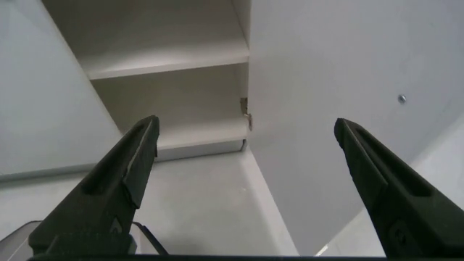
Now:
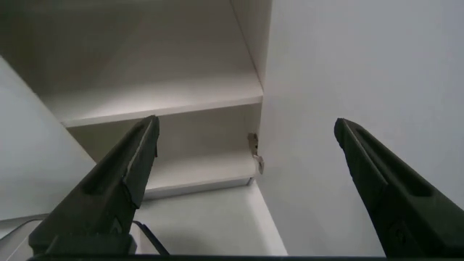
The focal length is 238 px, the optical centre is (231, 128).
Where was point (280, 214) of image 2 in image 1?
[265, 160]
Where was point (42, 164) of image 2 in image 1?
[66, 114]
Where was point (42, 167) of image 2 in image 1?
[66, 117]
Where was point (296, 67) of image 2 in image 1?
[268, 17]
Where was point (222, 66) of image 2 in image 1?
[217, 34]
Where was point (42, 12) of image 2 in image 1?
out of view
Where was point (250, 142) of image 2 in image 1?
[242, 104]
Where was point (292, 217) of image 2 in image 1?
[273, 155]
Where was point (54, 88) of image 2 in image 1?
[78, 51]
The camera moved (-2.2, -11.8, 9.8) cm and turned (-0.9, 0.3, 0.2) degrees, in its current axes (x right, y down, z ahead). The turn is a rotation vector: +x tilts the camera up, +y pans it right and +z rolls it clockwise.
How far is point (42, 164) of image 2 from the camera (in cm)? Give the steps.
Match in image 1: (66, 114)
Lens distortion: small
Without the rotation = (66, 114) rotated by (0.9, -0.3, -0.2) degrees = (64, 111)
Parallax in y = 111 - 164 = -53 px
Pixels from centre = 111 - 128 = -17 px
Depth = (focal length × move down - pixels from centre × move ahead) / parallax = (238 × (-11.8) - (-17) × 9.8) / (-53) = (-2808.4 - (-166.6)) / (-53) = -2641.8 / (-53) = 49.8 cm
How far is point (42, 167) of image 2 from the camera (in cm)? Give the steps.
Match in image 1: (66, 117)
Lens distortion: small
Without the rotation = (66, 117) rotated by (0.9, -0.3, -0.2) degrees = (64, 114)
Parallax in y = 114 - 167 = -53 px
Pixels from centre = 114 - 128 = -14 px
Depth = (focal length × move down - pixels from centre × move ahead) / parallax = (238 × (-11.8) - (-14) × 9.8) / (-53) = (-2808.4 - (-137.2)) / (-53) = -2671.2 / (-53) = 50.4 cm
